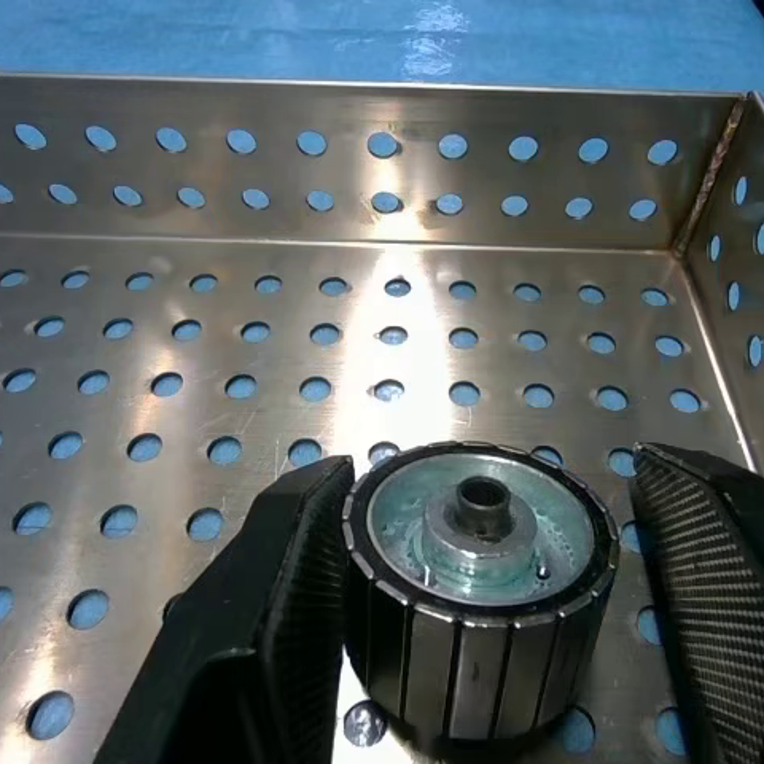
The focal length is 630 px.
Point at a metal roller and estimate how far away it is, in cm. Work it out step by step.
Position in the image: (484, 548)
Endpoints: (349, 592), (607, 592)
Span in pixels = 607 - 349 = 258 px
Real span: about 3.4 cm
Distance from the camera = focal length * real span / span in pixels = 630 * 3.4 / 258 = 8.3 cm
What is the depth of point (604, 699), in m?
0.094
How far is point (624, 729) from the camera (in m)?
0.092
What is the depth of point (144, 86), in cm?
13.8
